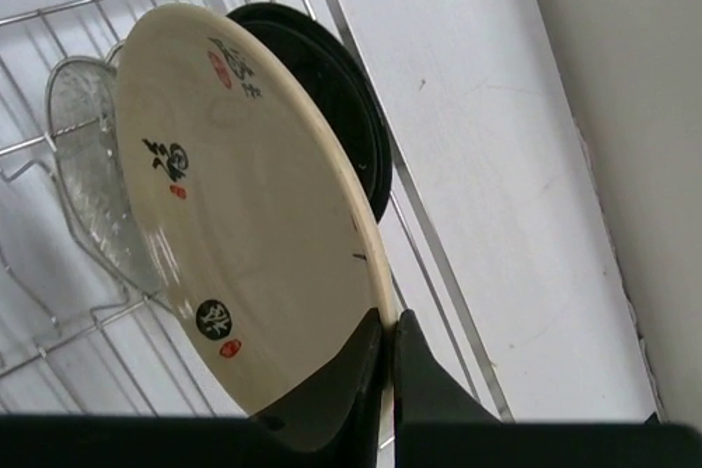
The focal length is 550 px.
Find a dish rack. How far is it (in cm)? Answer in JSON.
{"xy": [65, 339], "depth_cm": 33.7}
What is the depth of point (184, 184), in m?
0.20
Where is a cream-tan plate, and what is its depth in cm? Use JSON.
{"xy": [251, 209], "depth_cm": 18.2}
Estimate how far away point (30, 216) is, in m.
0.33
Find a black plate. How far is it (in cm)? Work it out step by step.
Location: (310, 52)
Edges: (265, 2), (391, 176)
Apparent span = √((391 - 265)² + (176 - 2)²) = 215 px
Actual span ≈ 11.3 cm
Distance from the camera = focal length × actual span / apparent span = 550 × 11.3 / 215 = 28.9 cm
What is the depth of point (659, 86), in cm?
50.3
